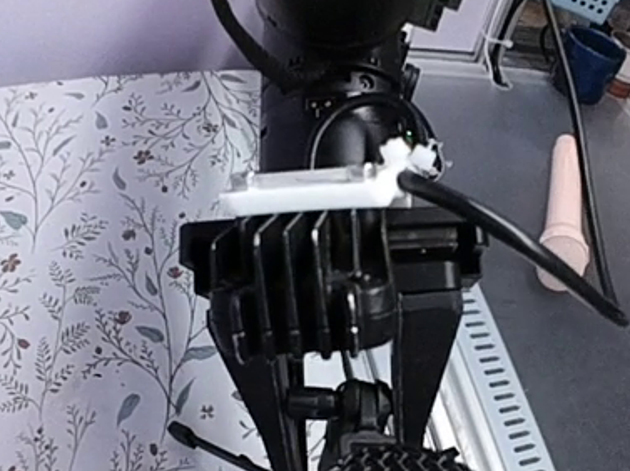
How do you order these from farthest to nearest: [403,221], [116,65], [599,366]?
[116,65]
[599,366]
[403,221]

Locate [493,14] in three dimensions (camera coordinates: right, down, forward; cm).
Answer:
(22.6, -29.4, 68.3)

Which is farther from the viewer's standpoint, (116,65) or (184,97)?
(116,65)

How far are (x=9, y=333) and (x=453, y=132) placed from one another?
18.98 inches

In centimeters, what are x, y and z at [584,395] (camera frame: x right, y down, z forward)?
(21.4, 12.6, 40.7)

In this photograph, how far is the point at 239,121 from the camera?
57.6 cm

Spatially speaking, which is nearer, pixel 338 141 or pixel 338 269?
pixel 338 269

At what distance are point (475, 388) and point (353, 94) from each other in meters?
0.284

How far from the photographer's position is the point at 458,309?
17.0 centimetres

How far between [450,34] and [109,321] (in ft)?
1.838

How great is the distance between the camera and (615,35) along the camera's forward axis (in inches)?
28.70

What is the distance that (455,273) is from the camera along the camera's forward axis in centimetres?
17.1

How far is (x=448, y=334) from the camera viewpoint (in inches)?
6.73

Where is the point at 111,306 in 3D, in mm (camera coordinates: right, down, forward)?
(-156, 51, 414)

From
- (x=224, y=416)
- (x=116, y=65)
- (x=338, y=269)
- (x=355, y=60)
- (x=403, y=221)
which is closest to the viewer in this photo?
(x=338, y=269)

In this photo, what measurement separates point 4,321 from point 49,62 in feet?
1.205

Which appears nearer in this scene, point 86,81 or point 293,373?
point 293,373

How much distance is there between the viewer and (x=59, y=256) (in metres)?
0.438

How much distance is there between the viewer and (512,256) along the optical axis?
0.497m

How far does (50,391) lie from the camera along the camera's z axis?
361mm

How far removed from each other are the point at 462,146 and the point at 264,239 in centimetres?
53.1

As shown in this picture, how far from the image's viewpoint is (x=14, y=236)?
0.445 metres

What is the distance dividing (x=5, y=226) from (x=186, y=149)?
0.607ft
